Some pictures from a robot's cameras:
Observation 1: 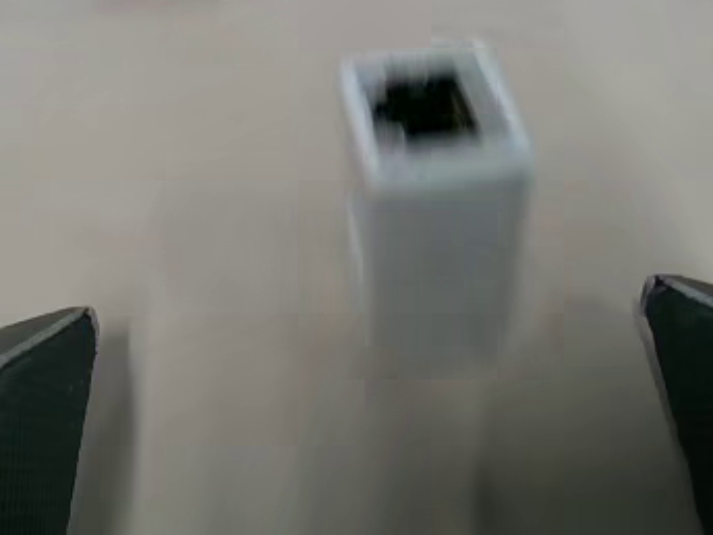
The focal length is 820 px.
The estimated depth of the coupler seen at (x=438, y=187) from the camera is 9 centimeters.
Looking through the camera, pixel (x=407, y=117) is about 10 centimeters away.
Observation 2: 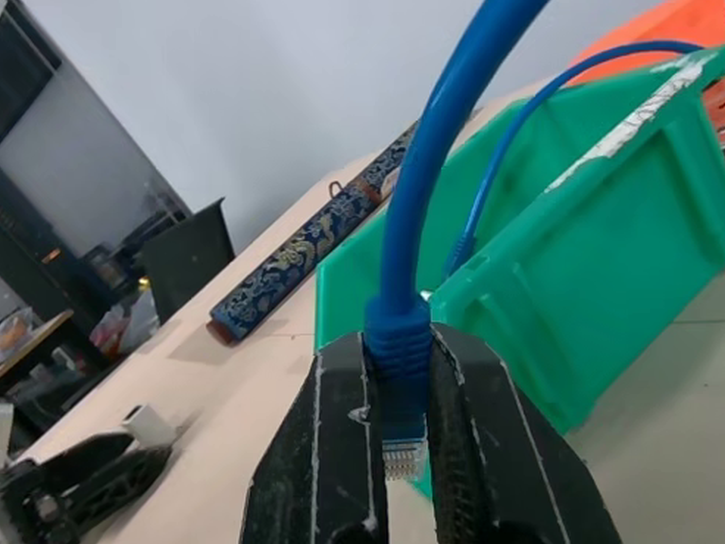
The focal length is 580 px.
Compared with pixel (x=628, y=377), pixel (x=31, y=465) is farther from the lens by 15 centimeters.
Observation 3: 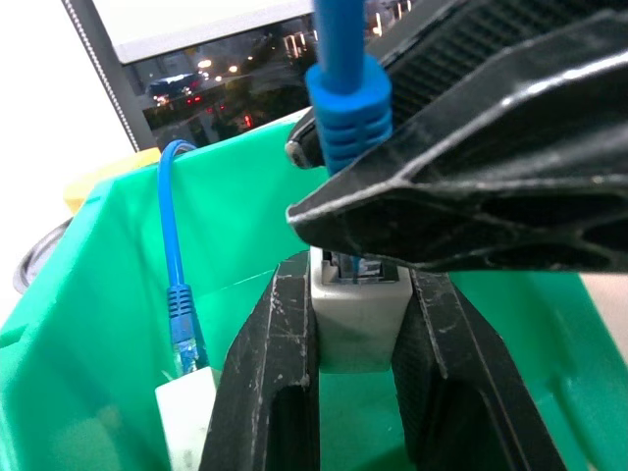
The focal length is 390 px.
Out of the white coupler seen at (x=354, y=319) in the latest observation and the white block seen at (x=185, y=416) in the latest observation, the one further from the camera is the white block.
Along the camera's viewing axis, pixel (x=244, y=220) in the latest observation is 20 centimeters out.
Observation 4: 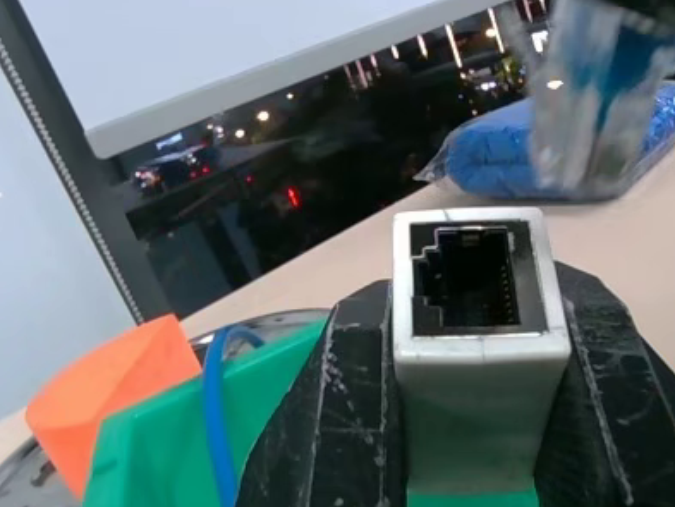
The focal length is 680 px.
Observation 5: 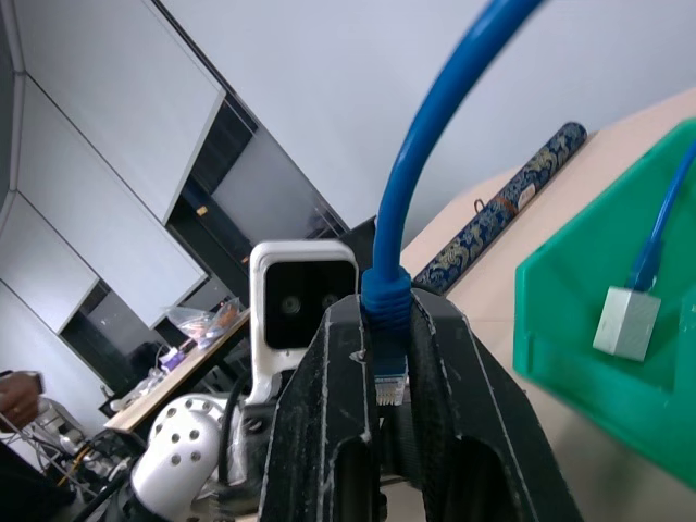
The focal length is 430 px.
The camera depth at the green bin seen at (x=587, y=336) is 24 centimeters.
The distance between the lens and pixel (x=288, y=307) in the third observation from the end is 7 centimeters.
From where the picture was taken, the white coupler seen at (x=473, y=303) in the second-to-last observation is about 8 centimeters away.
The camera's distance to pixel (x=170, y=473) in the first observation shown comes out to 10 centimeters.
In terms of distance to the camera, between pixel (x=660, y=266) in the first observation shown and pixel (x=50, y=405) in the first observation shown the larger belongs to pixel (x=660, y=266) in the first observation shown.
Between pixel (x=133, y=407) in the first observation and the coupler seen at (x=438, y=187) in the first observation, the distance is 5 centimeters.
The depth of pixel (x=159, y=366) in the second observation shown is 60 centimeters.
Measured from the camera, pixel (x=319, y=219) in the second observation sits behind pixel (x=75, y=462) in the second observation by 18 centimeters.
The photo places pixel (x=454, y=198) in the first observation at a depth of 9 centimeters.
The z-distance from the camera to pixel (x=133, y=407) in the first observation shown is 10 centimeters.
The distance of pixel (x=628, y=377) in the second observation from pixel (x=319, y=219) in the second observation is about 38 centimeters.
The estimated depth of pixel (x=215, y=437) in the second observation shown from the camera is 36 centimeters.
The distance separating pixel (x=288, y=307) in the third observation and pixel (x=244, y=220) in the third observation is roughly 14 centimeters.
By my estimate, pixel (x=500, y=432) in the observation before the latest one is 7 centimeters from the camera.
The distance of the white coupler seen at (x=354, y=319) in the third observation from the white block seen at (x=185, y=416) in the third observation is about 6 centimeters.
